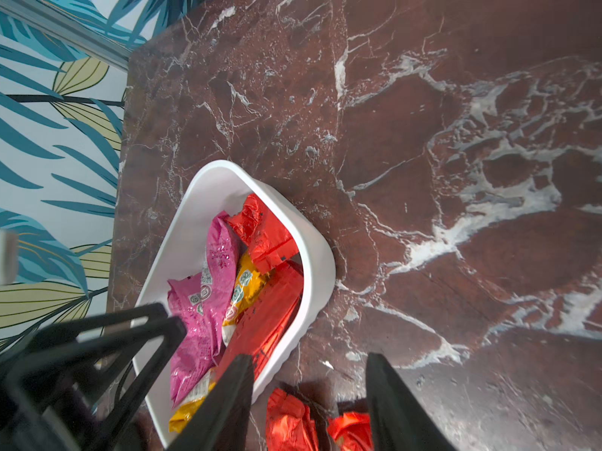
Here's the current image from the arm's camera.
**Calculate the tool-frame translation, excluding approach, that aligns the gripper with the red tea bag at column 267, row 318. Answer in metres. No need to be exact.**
Left by 0.03 metres / down by 0.06 metres

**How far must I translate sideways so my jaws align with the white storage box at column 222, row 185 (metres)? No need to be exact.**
Left by 0.09 metres

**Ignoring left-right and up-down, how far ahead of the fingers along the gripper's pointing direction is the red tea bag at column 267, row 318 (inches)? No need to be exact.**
3 inches

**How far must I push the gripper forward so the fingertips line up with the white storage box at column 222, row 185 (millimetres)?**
177 millimetres

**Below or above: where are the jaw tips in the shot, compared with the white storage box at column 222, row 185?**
Below

